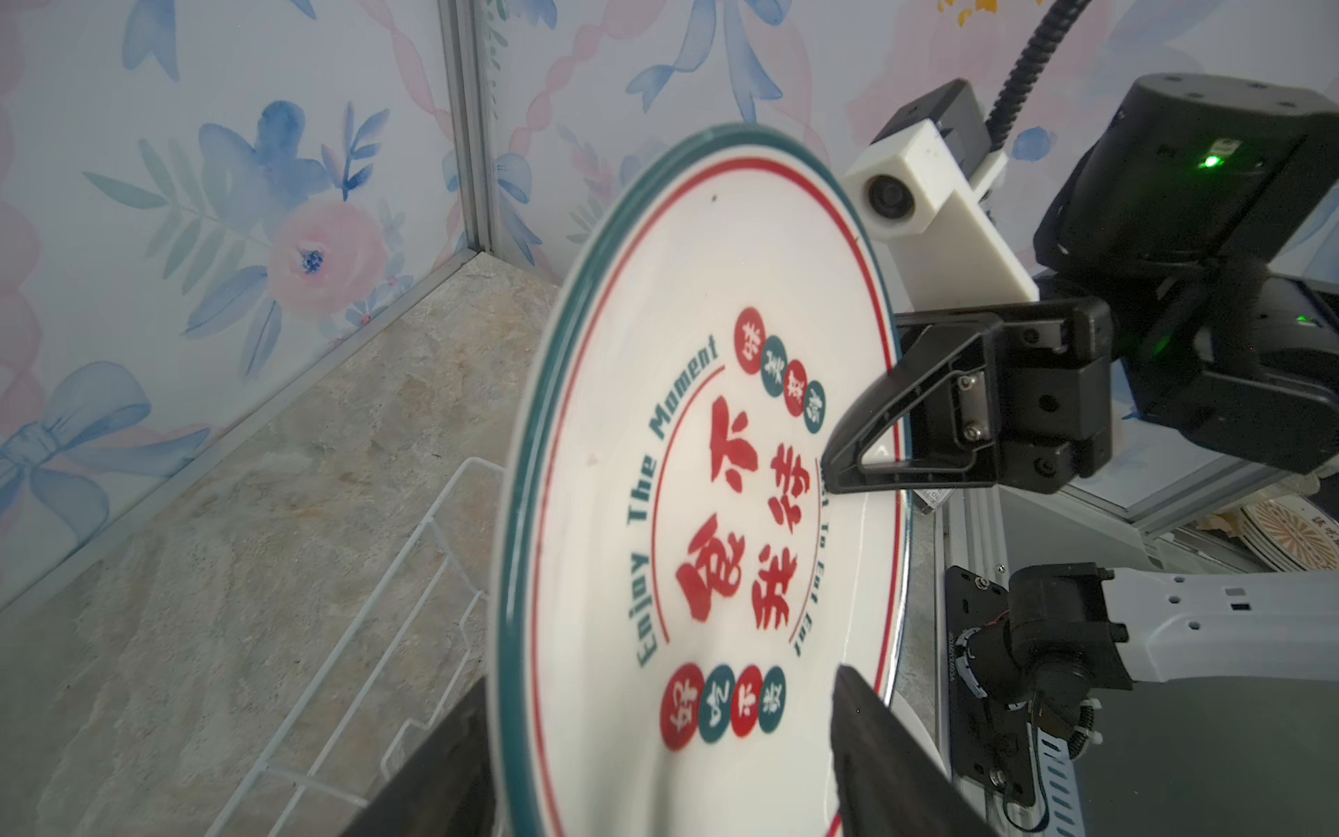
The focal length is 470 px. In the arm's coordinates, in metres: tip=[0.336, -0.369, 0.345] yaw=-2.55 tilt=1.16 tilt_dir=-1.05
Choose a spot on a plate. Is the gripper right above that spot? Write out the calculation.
Plate: at (694, 582)
Going straight down, the gripper lands at: (649, 710)
Offset right in the picture ~ 0.012 m
Offset up in the picture ~ 0.027 m
Picture right, in the arm's axes = (cos(yaw), sin(yaw)) = (cos(-2.55), sin(-2.55)) = (-0.830, -0.558)
Picture up, in the arm's axes = (-sin(yaw), cos(yaw)) = (0.558, -0.830)
Move = offset right * picture right + offset up * picture up = 0.012 * (-0.830, -0.558) + 0.027 * (0.558, -0.830) = (0.005, -0.029) m
Target = tip + move = (0.336, -0.369) + (0.005, -0.029) = (0.341, -0.398) m
Distance to move = sqrt(0.005**2 + (-0.029)**2) = 0.029 m
Lined up (within 0.02 m)? 0.029 >= 0.02, so no
